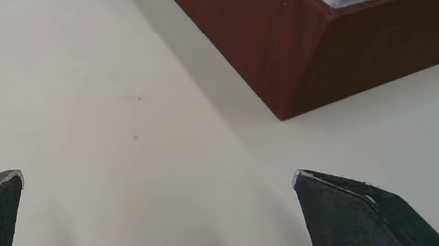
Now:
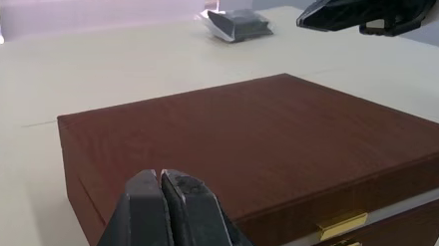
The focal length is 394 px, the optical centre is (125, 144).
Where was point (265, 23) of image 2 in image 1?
out of view
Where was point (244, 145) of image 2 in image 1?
out of view
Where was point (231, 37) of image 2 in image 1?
out of view
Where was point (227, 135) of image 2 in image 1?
out of view
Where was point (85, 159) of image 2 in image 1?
out of view
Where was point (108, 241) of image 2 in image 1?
on the gripper
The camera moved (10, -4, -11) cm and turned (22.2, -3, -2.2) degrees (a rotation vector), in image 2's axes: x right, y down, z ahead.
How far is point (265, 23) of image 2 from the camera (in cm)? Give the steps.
In image 1: out of view, so can't triangulate
Estimated depth ≈ 75.1 cm
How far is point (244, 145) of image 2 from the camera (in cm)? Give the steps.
In image 1: out of view, so can't triangulate
Estimated depth ≈ 23.1 cm
